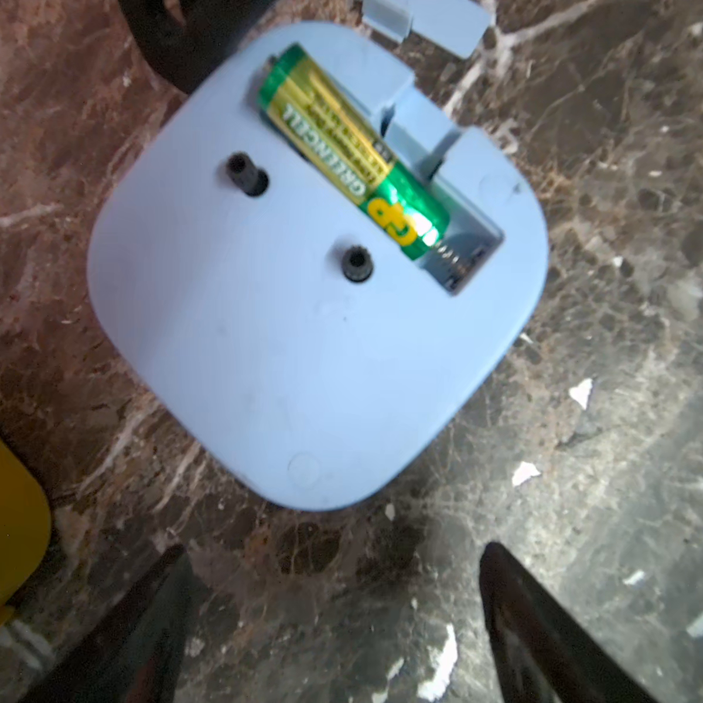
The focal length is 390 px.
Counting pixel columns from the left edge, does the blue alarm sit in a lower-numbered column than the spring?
Yes.
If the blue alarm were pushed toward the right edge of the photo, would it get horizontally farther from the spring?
No.
